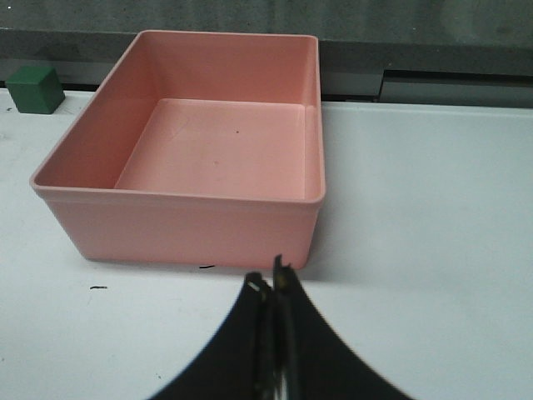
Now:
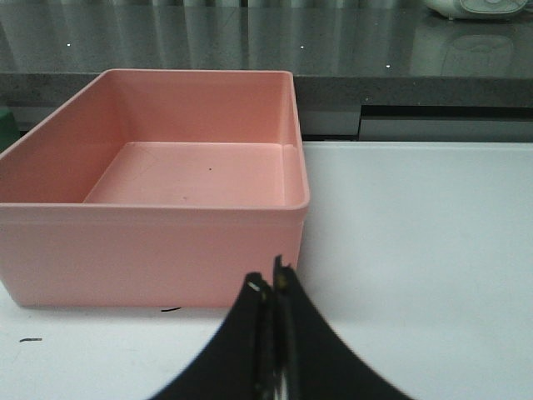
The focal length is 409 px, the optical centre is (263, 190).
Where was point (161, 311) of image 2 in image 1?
[200, 267]
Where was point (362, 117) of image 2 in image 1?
[384, 78]
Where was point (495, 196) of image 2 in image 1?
[499, 168]
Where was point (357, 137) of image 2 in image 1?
[378, 98]
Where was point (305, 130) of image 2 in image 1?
[328, 89]
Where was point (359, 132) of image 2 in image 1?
[380, 93]
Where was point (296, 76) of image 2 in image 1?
[321, 40]
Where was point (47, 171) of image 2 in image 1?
[99, 142]
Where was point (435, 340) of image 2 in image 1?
[422, 303]
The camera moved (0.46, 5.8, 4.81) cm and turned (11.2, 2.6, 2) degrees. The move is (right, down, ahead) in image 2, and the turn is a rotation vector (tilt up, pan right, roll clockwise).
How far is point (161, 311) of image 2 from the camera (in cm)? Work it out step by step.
Same point in image 1: (200, 267)
Lens distortion: small
Without the rotation = (200, 267) rotated by (-11.2, -2.6, -2) degrees = (181, 358)
Disparity in y = 358 - 311 = 47 px
Pixels from centre = 358 - 190 = 168 px
Depth = (focal length * move down - pixels from centre * move ahead) / disparity = (409 * 5.8 - 168 * 4.81) / 47 = (2372.2 - 808.08) / 47 = 1564.12 / 47 = 33.3 cm
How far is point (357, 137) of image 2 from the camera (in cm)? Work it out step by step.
Same point in image 1: (378, 98)
Lens distortion: small
Without the rotation = (378, 98) rotated by (-11.2, -2.6, -2) degrees = (354, 177)
Disparity in y = 177 - 137 = 40 px
Pixels from centre = 177 - 190 = -13 px
Depth = (focal length * move down - pixels from centre * move ahead) / disparity = (409 * 5.8 - (-13) * 4.81) / 40 = (2372.2 - (-62.53)) / 40 = 2434.73 / 40 = 60.9 cm
